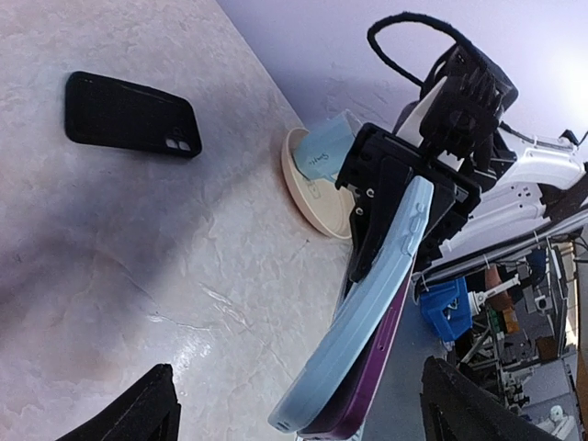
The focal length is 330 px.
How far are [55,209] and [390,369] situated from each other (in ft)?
1.796

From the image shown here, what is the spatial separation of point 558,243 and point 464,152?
70.7cm

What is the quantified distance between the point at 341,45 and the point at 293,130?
0.251 metres

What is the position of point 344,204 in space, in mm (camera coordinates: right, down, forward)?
(94, -31, 606)

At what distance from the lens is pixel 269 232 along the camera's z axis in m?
0.397

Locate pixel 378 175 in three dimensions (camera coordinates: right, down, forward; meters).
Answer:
(0.057, -0.031, 0.215)

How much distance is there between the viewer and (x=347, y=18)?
559 millimetres

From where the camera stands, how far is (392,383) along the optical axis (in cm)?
50.8

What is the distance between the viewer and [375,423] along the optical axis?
1.361 ft

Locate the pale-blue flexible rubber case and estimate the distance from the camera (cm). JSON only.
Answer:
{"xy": [367, 308], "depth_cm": 11.4}

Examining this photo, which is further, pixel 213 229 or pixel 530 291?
pixel 530 291

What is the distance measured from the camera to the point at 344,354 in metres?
0.102

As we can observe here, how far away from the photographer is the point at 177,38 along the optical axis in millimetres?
387

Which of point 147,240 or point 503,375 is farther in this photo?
point 503,375

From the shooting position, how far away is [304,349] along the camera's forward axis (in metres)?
0.363

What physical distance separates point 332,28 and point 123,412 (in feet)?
2.254

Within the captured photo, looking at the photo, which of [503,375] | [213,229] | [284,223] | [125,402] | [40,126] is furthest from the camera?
[503,375]

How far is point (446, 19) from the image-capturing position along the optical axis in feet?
1.641
